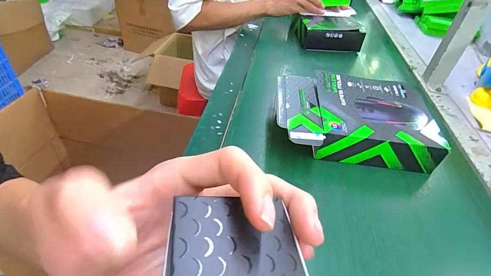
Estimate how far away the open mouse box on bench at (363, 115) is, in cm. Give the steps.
Edge pixels: (276, 119), (449, 144)
True size ≈ 28.8 cm
Size in the image = √((449 - 276)² + (144 - 119)²) = 175 px
Focal length ≈ 270 px
Distance = focal length · true size / size in the image = 270 · 28.8 / 175 = 44.4 cm
